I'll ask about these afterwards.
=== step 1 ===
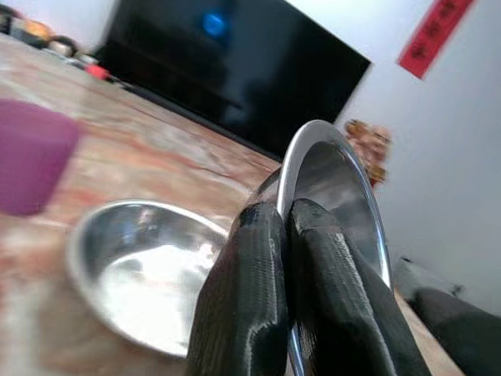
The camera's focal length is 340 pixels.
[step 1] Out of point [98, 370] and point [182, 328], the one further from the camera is point [182, 328].
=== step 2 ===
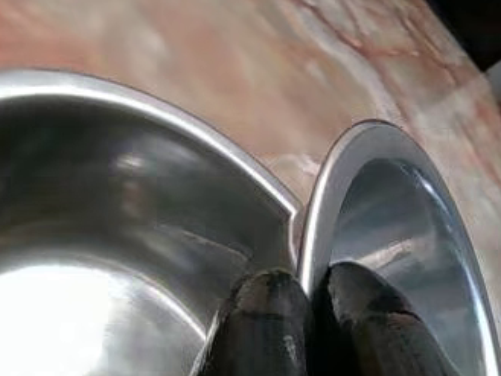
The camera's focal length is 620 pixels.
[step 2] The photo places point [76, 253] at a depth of 166 millimetres.
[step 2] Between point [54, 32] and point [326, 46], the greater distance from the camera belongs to point [326, 46].
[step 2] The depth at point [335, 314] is 82 millimetres.
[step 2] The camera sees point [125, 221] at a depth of 171 millimetres.
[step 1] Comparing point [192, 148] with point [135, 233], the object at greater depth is point [192, 148].
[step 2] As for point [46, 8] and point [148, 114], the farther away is point [46, 8].
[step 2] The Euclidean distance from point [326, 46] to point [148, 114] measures 306 millimetres.
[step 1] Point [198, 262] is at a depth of 314 millimetres.
